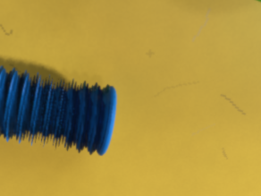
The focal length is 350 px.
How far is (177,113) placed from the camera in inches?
4.57

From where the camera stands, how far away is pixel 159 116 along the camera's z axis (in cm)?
11.6

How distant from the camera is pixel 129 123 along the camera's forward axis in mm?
116

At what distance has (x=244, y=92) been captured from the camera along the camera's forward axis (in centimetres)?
11.6

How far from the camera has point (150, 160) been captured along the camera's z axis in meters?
0.12

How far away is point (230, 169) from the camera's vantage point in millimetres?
129

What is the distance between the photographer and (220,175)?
12.9 cm
